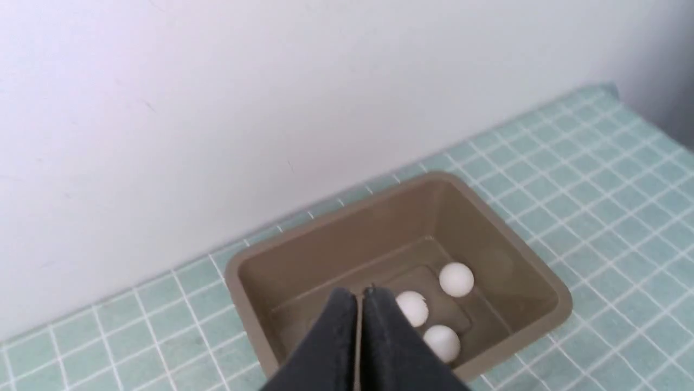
Estimate how far the brown bin near <384, 243> lies from the ball near <456, 278> in the physical scene. Report lengths in cm. Answer in JSON.
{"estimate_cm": 10.0}
need width of the ball near <456, 278>
Report lengths in cm. Answer in JSON.
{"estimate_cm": 4.1}
